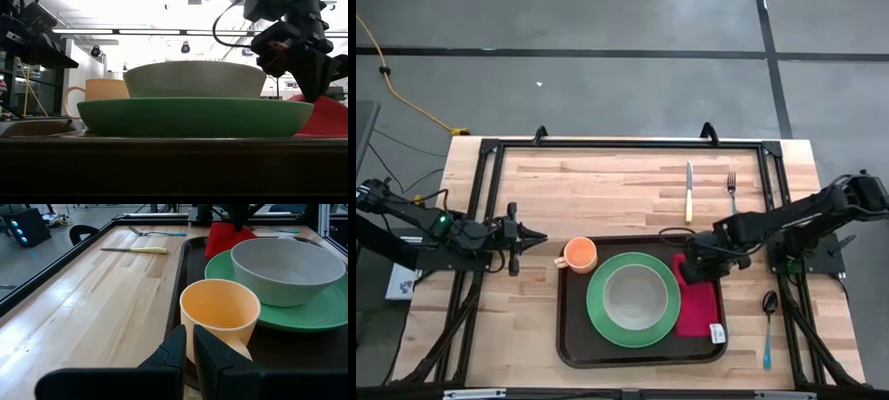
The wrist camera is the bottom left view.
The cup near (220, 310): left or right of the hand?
Right.
